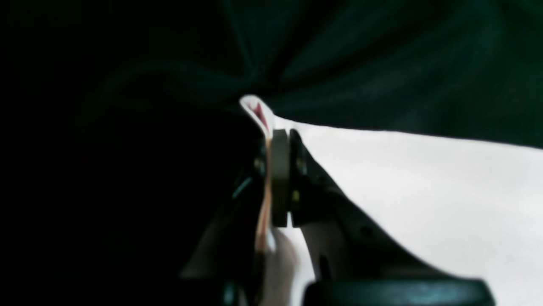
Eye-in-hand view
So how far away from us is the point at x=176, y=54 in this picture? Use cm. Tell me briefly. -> Relative to the camera, the point at x=176, y=54 sits at a depth of 16.9 cm.
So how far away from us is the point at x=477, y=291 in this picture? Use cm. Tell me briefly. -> Relative to the camera, the point at x=477, y=291 sits at a depth of 4.0 cm.
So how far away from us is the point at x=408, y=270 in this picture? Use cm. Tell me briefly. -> Relative to the camera, the point at x=408, y=270 sits at a depth of 5.2 cm.
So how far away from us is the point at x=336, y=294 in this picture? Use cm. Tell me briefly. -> Relative to the camera, the point at x=336, y=294 sits at a depth of 3.9 cm.
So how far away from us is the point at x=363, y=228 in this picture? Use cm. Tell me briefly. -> Relative to the camera, the point at x=363, y=228 sits at a depth of 6.3 cm.
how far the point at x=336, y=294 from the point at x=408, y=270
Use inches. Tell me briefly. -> The 3D distance between the point at x=336, y=294 and the point at x=408, y=270 comes to 0.9 in.
